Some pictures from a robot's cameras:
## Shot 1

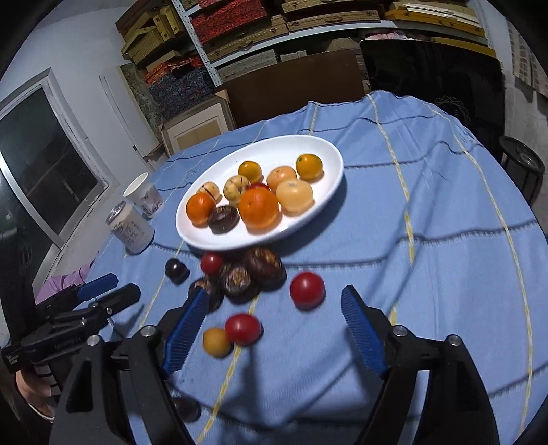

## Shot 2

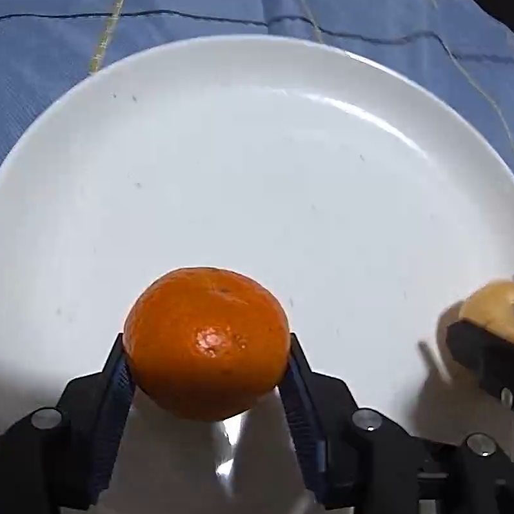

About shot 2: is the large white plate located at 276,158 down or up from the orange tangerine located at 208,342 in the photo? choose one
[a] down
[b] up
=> b
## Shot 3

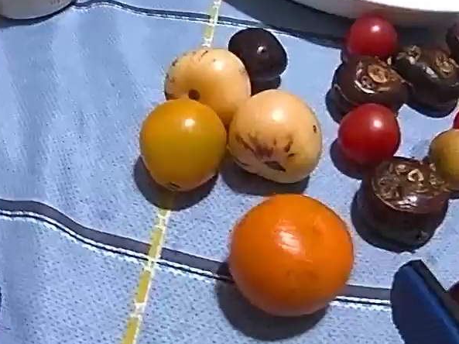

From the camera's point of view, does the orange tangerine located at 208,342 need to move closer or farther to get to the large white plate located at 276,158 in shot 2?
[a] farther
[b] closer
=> a
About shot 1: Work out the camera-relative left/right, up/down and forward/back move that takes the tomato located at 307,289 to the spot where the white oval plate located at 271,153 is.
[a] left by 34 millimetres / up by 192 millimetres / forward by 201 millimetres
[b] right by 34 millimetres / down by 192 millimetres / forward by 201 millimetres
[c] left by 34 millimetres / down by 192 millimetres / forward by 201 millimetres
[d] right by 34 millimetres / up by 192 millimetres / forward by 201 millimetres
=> a
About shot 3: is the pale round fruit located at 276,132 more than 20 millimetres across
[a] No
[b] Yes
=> b
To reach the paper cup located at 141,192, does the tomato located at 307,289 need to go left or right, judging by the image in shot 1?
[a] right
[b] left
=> b
